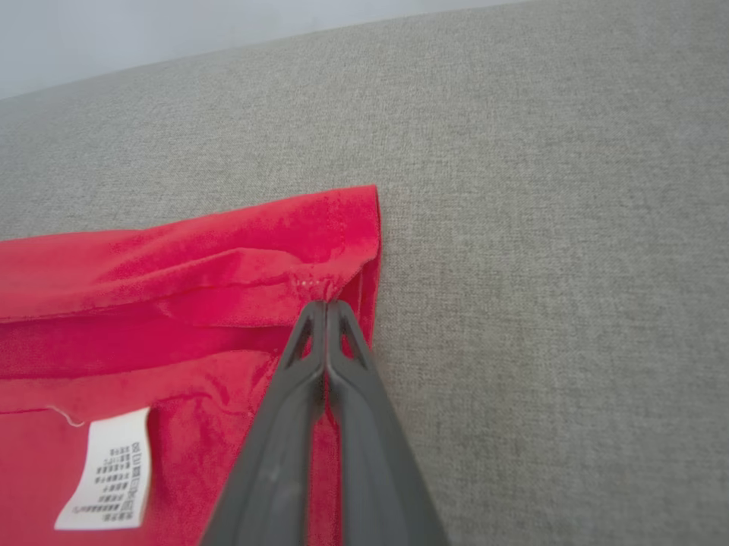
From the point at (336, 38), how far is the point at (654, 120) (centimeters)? 19.3 cm
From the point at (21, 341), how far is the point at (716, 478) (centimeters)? 22.3 cm
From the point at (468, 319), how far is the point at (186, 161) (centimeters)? 16.1 cm
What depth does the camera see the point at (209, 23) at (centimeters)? 39.7 cm
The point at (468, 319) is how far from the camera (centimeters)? 12.0 cm
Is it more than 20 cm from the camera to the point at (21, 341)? no
